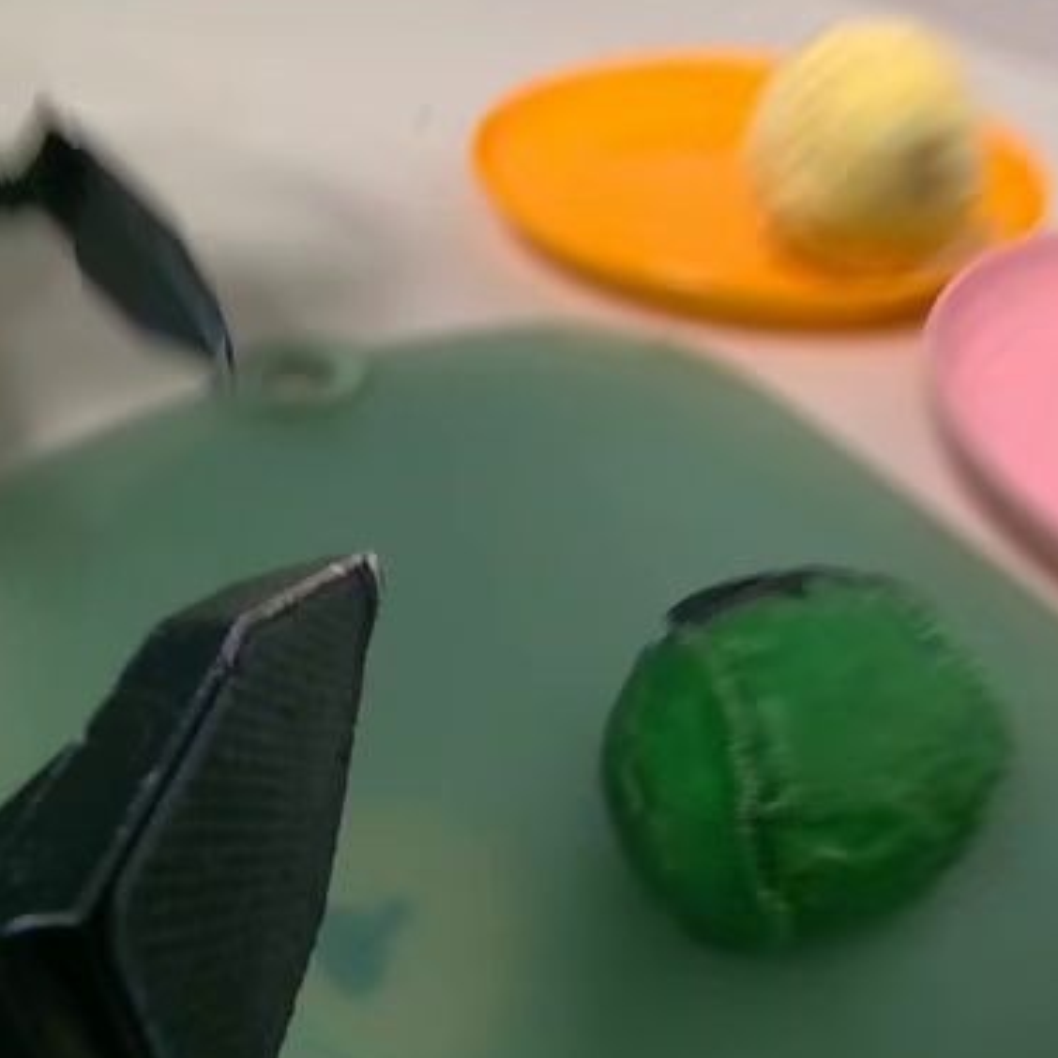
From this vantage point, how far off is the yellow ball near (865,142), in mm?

approximately 315 mm

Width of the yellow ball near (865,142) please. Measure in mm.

approximately 69 mm

